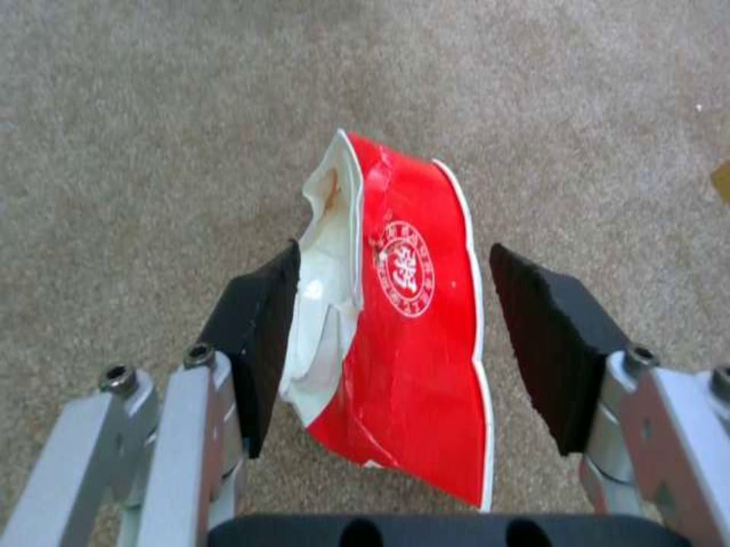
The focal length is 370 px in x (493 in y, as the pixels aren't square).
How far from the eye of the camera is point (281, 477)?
0.169 meters

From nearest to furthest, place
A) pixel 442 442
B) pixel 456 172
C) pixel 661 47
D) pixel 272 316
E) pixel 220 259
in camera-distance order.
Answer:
pixel 272 316 < pixel 442 442 < pixel 220 259 < pixel 456 172 < pixel 661 47

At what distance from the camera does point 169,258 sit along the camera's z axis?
0.193 m

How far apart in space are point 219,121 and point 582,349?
0.221 metres

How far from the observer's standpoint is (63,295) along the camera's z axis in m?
0.176

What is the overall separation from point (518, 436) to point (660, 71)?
1.180 ft

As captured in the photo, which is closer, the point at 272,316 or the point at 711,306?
the point at 272,316

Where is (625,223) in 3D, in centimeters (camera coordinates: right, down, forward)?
(20.4, -3.0, 28.1)

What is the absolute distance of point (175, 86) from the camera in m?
0.234

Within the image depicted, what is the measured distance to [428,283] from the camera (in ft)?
0.613

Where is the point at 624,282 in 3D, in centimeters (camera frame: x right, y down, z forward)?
(18.7, 0.4, 26.0)

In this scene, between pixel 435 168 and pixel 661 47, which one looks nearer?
pixel 435 168

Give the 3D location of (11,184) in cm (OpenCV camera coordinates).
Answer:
(-18.6, -3.6, 19.1)

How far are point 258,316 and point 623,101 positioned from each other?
383 millimetres

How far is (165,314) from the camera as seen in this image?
183mm

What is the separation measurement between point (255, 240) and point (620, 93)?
0.352 meters

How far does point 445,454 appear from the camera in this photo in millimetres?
160

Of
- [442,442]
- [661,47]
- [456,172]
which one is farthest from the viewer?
[661,47]

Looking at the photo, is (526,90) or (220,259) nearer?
(220,259)

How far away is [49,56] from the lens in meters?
0.223

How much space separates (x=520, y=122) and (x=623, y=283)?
119 millimetres

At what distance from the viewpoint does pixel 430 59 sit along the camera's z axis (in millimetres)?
295

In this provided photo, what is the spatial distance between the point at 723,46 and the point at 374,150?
1.628ft
